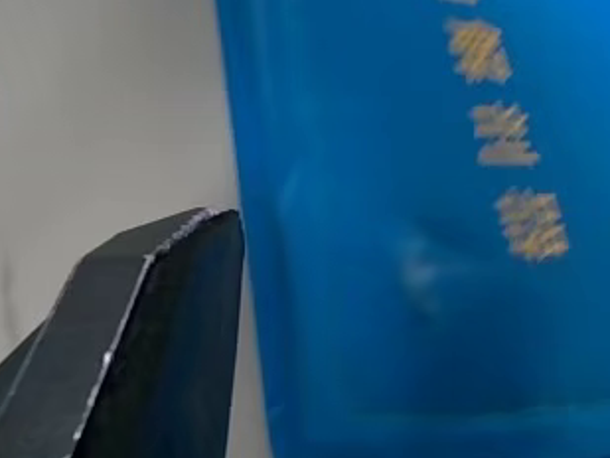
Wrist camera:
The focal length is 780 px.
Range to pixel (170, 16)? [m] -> About 0.146m from the camera.
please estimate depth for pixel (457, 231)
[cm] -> Close to 10.9cm.
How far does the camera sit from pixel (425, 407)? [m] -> That's 0.097m.
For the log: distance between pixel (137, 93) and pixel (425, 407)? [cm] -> Roughly 7.5cm in a straight line.
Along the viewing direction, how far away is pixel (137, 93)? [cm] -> Somewhere near 13.6cm.
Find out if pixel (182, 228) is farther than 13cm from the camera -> no
